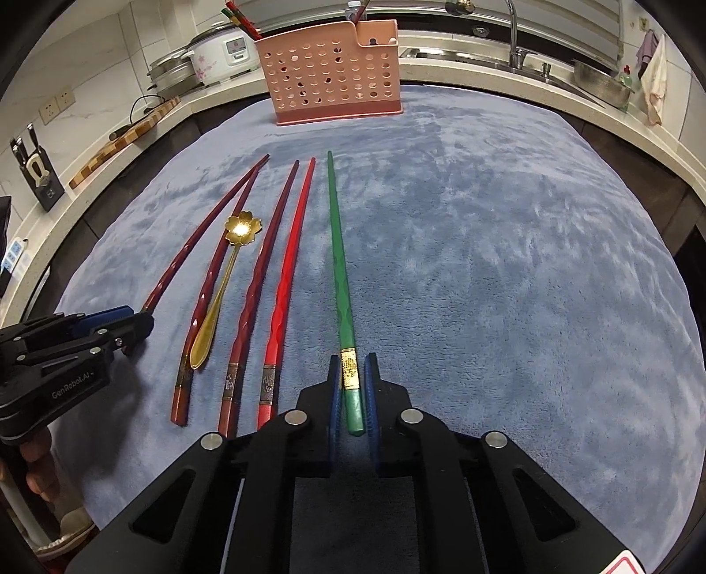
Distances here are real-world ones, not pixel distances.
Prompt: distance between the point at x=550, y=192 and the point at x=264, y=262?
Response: 23.5 centimeters

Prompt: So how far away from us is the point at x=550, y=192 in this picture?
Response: 17.7 centimeters

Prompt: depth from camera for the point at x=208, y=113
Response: 55.6 centimeters

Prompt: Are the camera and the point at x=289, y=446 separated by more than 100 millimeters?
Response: No

